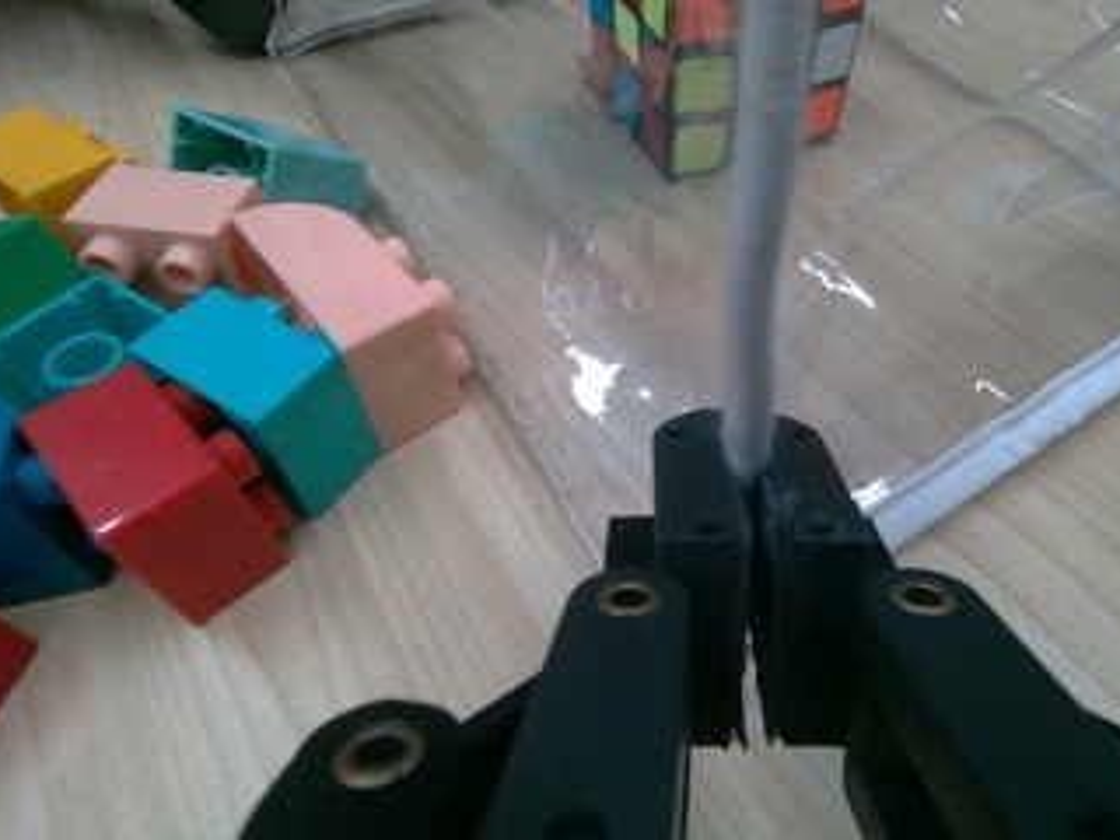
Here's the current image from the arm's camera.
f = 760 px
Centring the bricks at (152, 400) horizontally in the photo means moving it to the right.
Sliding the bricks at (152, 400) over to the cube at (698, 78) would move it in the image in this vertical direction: up.
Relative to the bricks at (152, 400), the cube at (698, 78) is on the right in the image.
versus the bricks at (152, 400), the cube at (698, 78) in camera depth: farther
